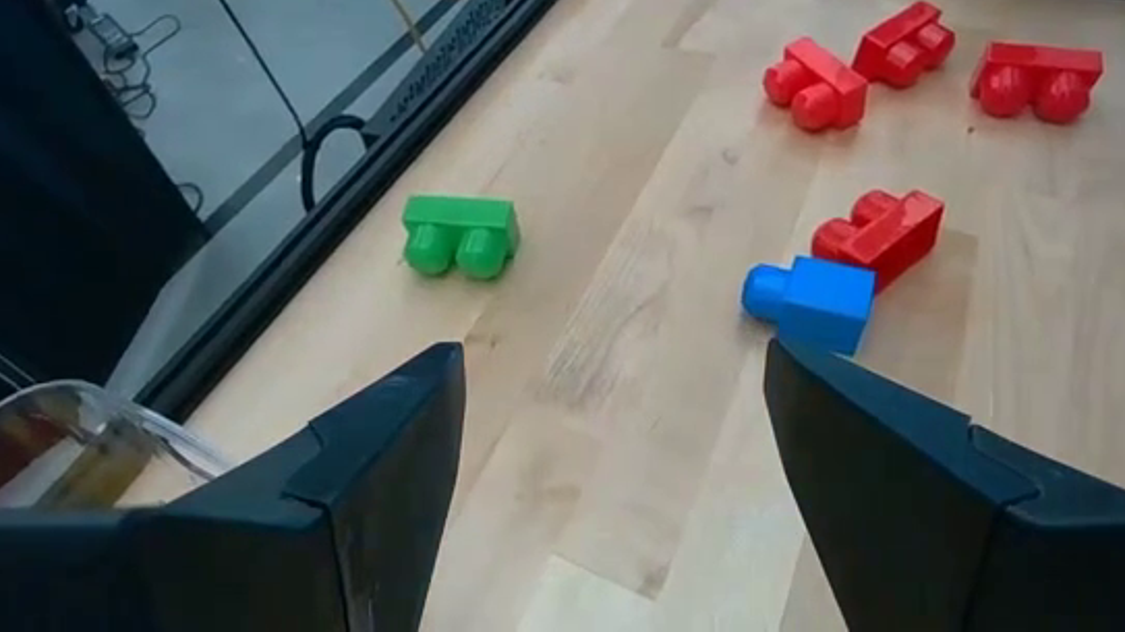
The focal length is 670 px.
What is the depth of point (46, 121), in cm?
127.8
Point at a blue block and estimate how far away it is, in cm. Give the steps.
Position in the image: (811, 299)
Edge pixels: (745, 286), (868, 314)
Span in the image = √((868 − 745)² + (314 − 286)²) = 126 px
Actual span ≈ 5.8 cm
Distance = focal length × actual span / span in the image = 670 × 5.8 / 126 = 30.8 cm
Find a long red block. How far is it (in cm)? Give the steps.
Position in the image: (885, 239)
Edge pixels: (857, 201), (908, 269)
Span in the image = √((908 − 857)² + (269 − 201)²) = 85 px
Actual span ≈ 4.5 cm
Distance = focal length × actual span / span in the image = 670 × 4.5 / 85 = 35.5 cm
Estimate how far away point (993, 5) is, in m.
0.515
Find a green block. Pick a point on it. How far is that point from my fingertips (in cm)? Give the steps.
Where the fingertips would meet: at (614, 383), depth ≈ 11.0 cm
Green block: at (460, 228), depth ≈ 38.4 cm
Forward = object depth − fingertip depth = 38.4 − 11.0 = 27.4 cm
Right of the fingertips ≈ -6.2 cm
Down from the fingertips ≈ -4.0 cm
Straight-line distance = √(forward² + right² + down²) = √(27.4² + (-6.2)² + (-4.0)²) = 28.4 cm
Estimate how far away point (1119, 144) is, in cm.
40.6
